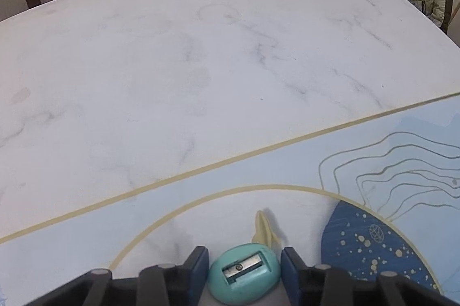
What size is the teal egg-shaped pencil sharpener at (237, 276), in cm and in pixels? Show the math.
Real size ~ 3.7 cm
Edges: (209, 291), (276, 258)
Size in the image = sqrt((276 - 209)**2 + (291 - 258)**2) = 75 px
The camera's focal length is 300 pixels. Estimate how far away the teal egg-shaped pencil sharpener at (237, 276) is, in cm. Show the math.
Depth = focal length * real size / size in the image = 300 * 3.7 / 75 = 14.8 cm
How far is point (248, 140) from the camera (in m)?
0.207
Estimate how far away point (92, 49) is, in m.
0.233
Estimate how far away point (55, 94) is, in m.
0.205
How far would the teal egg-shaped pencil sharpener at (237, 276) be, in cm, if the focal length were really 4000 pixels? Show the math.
Depth = focal length * real size / size in the image = 4000 * 3.7 / 75 = 197.3 cm
